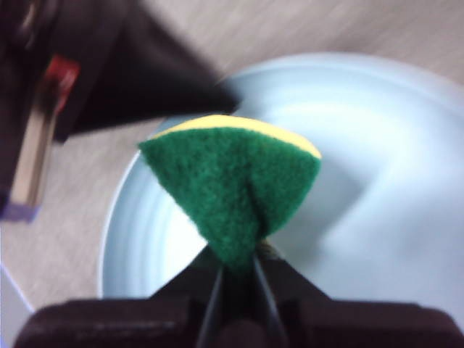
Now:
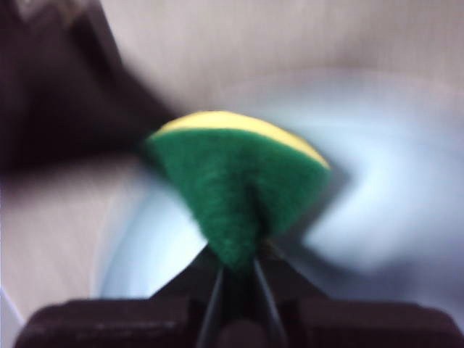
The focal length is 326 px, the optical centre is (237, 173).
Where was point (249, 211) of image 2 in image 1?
moved
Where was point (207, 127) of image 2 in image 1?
moved
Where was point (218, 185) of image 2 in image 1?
moved
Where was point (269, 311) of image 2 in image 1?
on the gripper
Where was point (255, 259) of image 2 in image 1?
on the gripper
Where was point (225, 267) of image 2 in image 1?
on the gripper
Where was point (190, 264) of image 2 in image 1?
on the gripper
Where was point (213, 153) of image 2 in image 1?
moved
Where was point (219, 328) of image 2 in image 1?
on the gripper
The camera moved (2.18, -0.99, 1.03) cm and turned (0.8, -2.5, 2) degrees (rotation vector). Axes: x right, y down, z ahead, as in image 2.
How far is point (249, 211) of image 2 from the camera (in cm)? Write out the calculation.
Same point in image 1: it moved, so can't triangulate
Estimated depth ~ 11.6 cm
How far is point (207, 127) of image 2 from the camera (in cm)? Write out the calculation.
Same point in image 1: it moved, so can't triangulate
Estimated depth ~ 15.4 cm
